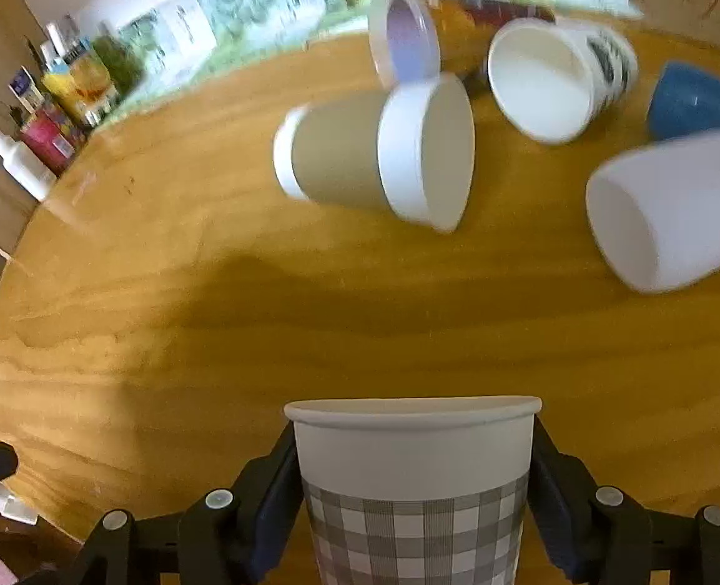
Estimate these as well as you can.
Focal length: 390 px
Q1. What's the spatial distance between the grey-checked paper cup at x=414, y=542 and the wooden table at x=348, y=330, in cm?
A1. 11.4 centimetres

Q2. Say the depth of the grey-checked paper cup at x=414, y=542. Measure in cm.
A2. 6.3 centimetres

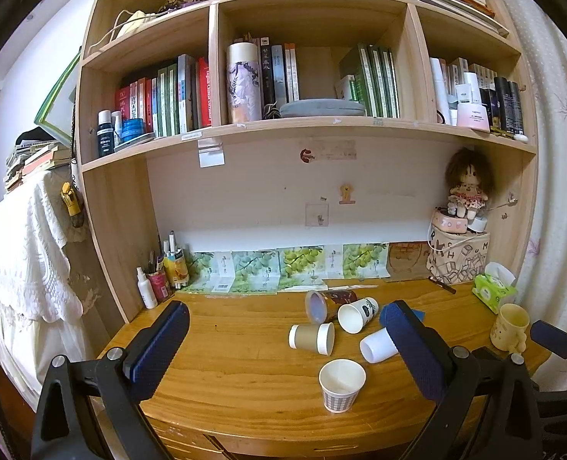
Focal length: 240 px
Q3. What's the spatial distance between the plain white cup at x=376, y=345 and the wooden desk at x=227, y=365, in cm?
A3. 29.8 centimetres

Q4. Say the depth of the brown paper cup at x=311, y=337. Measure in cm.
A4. 41.8 centimetres

